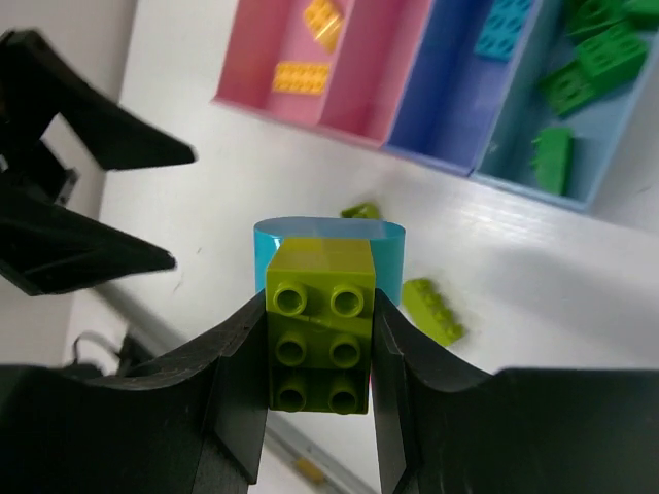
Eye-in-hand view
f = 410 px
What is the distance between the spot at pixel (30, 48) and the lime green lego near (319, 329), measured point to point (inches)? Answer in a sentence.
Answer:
Measured in 3D, the distance from the spot at pixel (30, 48) to the lime green lego near (319, 329) is 9.5 inches.
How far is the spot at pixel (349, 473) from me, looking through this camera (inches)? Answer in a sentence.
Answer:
The camera depth at the spot at pixel (349, 473) is 16.5 inches.
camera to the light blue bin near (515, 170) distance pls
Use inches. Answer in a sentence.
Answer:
The estimated depth of the light blue bin near (515, 170) from the camera is 12.9 inches.
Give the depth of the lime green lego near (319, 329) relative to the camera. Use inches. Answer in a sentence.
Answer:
The lime green lego near (319, 329) appears at a camera distance of 4.6 inches.
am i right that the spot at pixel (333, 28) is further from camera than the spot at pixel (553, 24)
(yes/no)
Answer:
yes
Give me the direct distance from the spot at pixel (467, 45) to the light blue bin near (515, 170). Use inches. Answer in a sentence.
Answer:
The segment joining the spot at pixel (467, 45) and the light blue bin near (515, 170) has a length of 4.7 inches.
